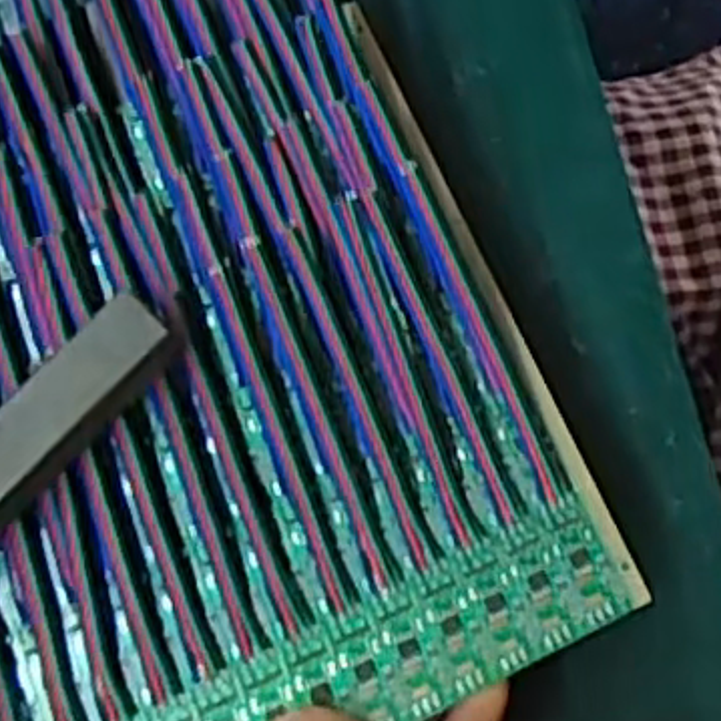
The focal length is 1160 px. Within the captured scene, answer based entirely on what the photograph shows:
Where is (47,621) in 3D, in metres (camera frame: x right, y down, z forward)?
(-0.078, 0.065, 0.329)

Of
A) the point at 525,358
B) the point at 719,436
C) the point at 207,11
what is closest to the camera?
the point at 525,358

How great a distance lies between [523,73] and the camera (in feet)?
1.245

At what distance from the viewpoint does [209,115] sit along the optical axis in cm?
34.4

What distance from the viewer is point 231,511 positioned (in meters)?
0.326

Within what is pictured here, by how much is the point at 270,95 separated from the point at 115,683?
0.162m

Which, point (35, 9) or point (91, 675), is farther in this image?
point (35, 9)

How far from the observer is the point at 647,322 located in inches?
13.86

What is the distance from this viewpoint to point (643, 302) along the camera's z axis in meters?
0.354

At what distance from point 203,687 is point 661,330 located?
16.0 cm

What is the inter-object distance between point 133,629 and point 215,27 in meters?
0.170

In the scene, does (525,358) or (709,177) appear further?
(709,177)

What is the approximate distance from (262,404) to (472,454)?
0.059 metres

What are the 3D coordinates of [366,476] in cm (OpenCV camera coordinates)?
(0.2, 3.0, 32.2)

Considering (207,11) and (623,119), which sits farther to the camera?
(623,119)

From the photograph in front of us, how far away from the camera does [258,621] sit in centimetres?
31.8

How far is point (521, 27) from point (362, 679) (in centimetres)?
21.1

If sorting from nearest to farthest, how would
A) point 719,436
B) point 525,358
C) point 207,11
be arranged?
1. point 525,358
2. point 207,11
3. point 719,436

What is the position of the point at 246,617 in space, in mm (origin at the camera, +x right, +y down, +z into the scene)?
(-28, 64, 318)

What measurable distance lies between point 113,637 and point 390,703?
2.89 inches

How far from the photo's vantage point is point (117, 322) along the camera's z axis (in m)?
0.323

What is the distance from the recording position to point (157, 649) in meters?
0.321

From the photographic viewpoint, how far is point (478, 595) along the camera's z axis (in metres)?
0.308
